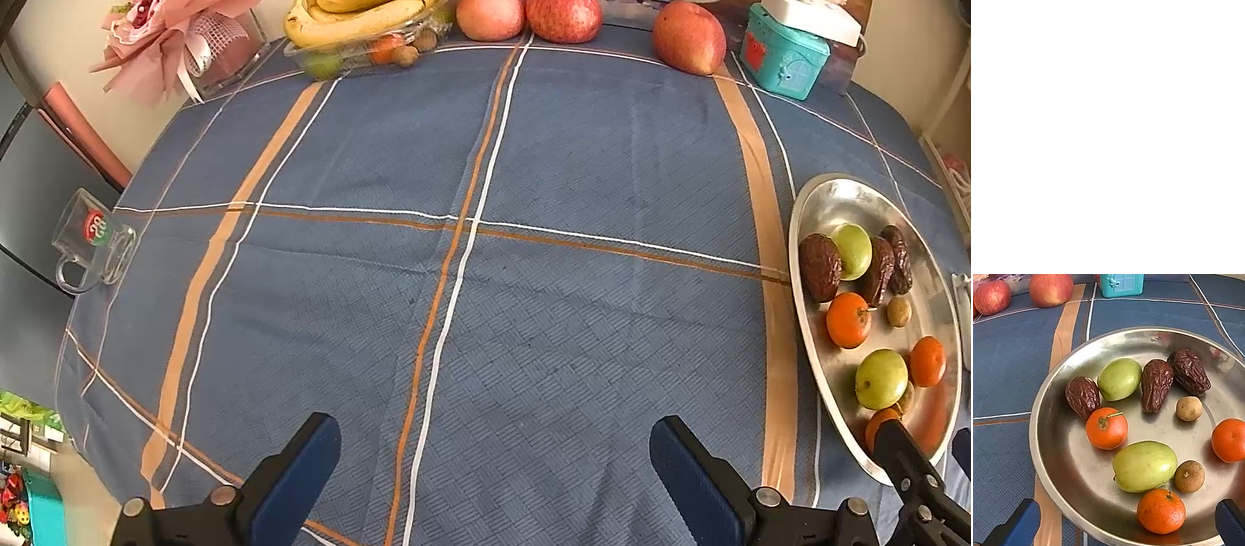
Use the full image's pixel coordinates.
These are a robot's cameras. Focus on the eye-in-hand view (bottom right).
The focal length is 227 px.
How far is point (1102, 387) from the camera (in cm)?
20.6
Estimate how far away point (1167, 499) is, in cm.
15.4
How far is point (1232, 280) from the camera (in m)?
0.393
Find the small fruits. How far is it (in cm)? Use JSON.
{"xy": [1145, 466], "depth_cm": 15.9}
